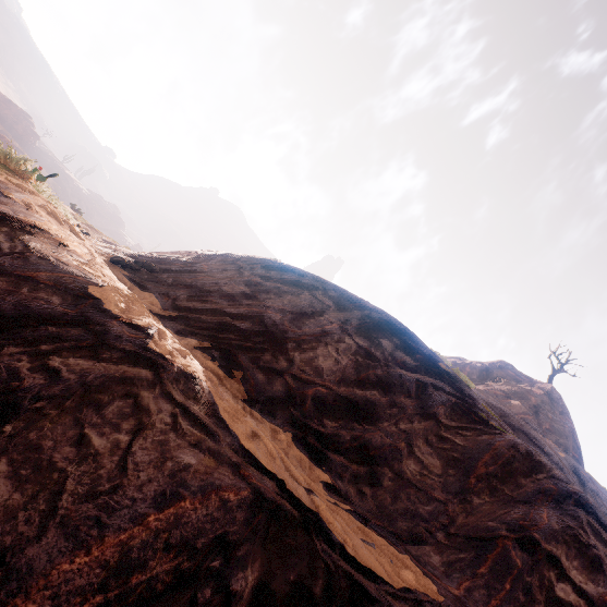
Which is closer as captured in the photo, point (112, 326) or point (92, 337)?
point (92, 337)

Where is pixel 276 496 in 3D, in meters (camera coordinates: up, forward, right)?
(-0.97, 1.74, -0.14)

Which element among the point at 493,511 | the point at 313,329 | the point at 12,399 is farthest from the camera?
the point at 313,329

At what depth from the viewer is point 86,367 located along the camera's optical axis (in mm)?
1720

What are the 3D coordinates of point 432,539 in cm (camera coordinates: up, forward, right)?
(-187, 272, 102)

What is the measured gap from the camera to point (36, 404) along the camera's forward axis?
4.91 ft

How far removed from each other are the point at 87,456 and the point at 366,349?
384cm

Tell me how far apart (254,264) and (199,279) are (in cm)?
127

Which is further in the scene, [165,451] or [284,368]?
[284,368]

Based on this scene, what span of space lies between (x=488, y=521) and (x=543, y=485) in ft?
3.15

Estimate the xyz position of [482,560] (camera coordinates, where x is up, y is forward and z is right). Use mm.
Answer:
(-1886, 2516, 1310)

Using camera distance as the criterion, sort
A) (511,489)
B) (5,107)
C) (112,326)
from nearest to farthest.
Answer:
(112,326) < (511,489) < (5,107)

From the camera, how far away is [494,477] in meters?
3.48

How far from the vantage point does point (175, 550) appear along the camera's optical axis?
1.35 m

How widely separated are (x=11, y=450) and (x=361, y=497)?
2.48 m

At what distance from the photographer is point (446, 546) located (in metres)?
2.66

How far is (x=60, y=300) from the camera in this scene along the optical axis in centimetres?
203

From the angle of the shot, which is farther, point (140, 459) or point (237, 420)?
point (237, 420)

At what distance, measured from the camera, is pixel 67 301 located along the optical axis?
6.70ft

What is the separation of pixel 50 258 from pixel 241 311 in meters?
2.79

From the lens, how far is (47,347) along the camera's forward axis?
1.73 meters

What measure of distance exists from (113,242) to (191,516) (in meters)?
25.7

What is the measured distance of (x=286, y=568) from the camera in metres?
1.50
